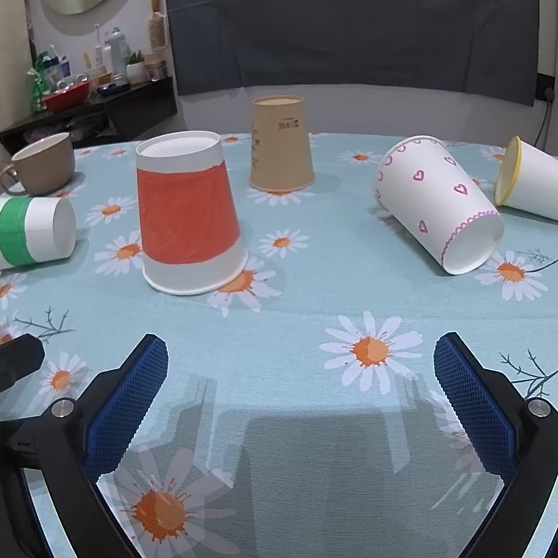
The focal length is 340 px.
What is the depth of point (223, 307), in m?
0.204
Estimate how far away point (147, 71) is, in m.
0.934
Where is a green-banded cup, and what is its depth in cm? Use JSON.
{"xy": [22, 232], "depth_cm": 21.3}
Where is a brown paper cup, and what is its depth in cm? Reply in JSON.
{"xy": [281, 145], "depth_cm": 31.1}
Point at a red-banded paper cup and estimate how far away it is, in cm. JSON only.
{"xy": [187, 219], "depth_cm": 19.0}
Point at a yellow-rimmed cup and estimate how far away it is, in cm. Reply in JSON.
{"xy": [544, 185], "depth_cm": 24.4}
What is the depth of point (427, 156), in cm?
22.8
